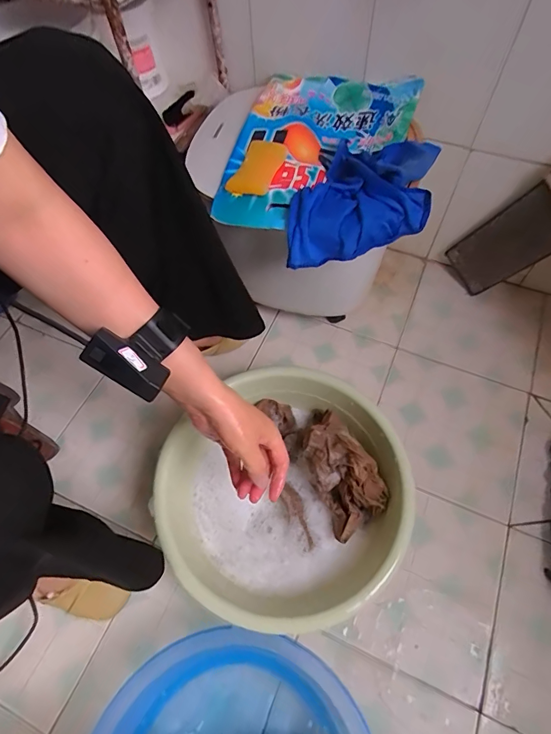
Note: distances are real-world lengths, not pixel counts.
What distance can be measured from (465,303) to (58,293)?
775 mm

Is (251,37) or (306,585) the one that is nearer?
(306,585)

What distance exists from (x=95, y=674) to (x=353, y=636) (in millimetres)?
356

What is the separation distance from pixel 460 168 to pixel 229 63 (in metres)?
0.443

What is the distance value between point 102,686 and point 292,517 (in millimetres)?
333

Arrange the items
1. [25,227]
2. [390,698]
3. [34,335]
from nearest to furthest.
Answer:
[25,227], [390,698], [34,335]

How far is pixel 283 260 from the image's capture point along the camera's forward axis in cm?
74.4

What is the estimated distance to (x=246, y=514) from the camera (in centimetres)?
61.9

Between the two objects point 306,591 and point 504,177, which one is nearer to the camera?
point 306,591

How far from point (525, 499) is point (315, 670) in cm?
43.1

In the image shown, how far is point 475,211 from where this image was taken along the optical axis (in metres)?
0.768

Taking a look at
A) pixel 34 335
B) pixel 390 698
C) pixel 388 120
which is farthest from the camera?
pixel 34 335

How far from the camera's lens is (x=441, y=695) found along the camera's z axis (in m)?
0.535

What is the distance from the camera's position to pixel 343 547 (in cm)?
57.1

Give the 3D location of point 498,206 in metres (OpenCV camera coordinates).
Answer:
(0.409, -0.294, 0.737)

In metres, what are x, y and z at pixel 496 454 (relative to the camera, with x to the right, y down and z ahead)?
(0.381, 0.152, 0.692)

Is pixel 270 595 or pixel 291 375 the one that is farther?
pixel 291 375

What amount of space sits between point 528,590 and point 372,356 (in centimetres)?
44.4

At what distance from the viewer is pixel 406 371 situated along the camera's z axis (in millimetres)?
778

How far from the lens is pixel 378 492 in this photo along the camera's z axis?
1.829ft

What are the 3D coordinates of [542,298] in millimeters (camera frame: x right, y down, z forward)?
(551, -142, 831)

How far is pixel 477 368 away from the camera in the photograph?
2.535 feet

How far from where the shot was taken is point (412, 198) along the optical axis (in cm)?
53.9
